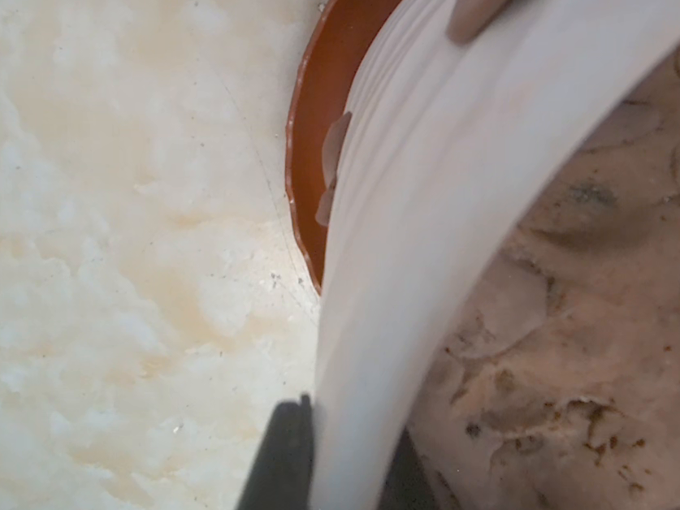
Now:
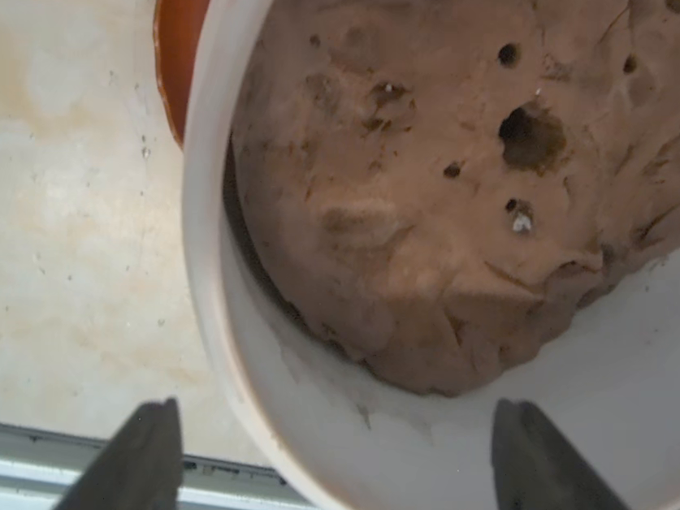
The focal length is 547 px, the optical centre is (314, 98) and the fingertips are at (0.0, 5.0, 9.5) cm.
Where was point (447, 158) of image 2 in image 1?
out of view
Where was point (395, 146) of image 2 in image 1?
[640, 464]
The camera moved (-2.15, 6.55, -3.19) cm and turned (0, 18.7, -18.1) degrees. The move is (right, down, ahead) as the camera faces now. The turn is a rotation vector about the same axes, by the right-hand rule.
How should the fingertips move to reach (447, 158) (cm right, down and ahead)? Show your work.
In image 1: out of view, so can't triangulate
Depth ≈ 16.9 cm
Right of the camera ≈ 4.1 cm
Down from the camera ≈ 1.7 cm
Offset = (right, down, depth) − fingertips = (4.1, 1.7, 16.9) − (0.0, 5.0, 9.5) = (4.1, -3.3, 7.4) cm
Is that point where the fingertips would close? no
